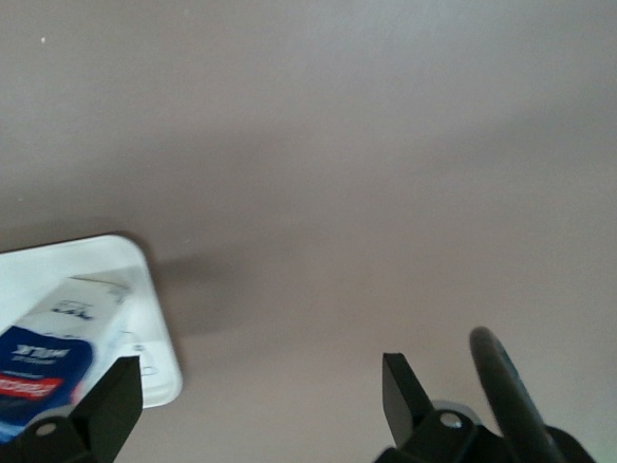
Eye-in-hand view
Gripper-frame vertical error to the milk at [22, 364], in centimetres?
6.7 cm down
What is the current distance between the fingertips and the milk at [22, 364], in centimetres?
23.4 cm
